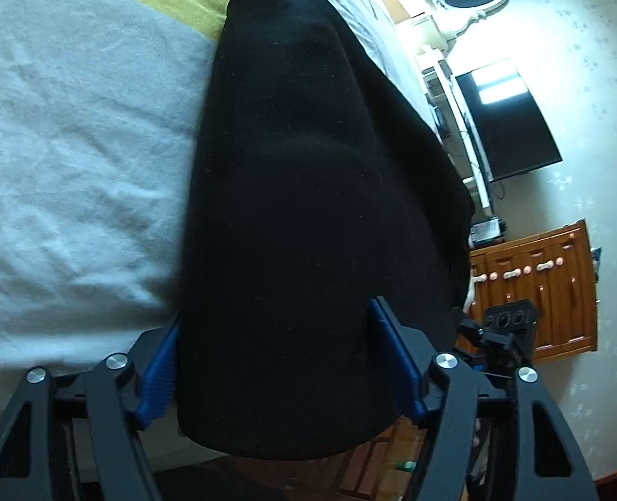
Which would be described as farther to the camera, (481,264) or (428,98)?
(428,98)

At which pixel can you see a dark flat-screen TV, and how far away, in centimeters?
[508, 125], 144.5 centimeters

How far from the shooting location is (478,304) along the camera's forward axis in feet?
4.563

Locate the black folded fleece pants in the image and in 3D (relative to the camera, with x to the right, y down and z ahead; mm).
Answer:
(308,212), at (0, -14, 108)

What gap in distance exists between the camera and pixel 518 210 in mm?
1577

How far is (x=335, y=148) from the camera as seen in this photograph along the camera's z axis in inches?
4.85

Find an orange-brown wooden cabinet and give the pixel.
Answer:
(542, 285)

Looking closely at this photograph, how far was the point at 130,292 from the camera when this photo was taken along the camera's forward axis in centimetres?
8.9

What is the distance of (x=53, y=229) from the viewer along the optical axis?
0.068m

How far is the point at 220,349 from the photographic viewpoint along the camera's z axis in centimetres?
8.8

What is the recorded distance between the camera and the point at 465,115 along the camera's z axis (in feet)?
5.366

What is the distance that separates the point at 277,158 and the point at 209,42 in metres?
0.098

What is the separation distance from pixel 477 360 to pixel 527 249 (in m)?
1.306

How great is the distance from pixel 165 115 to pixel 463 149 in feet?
6.521

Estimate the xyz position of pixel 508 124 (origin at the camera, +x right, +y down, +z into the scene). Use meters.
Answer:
(1.266, -0.737, 1.450)

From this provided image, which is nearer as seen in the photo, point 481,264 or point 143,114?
point 143,114

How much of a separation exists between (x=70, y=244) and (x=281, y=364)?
3.05 inches

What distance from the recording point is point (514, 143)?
1.413 m

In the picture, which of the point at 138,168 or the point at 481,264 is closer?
the point at 138,168

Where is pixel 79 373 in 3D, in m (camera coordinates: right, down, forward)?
(-0.069, 0.040, 0.067)
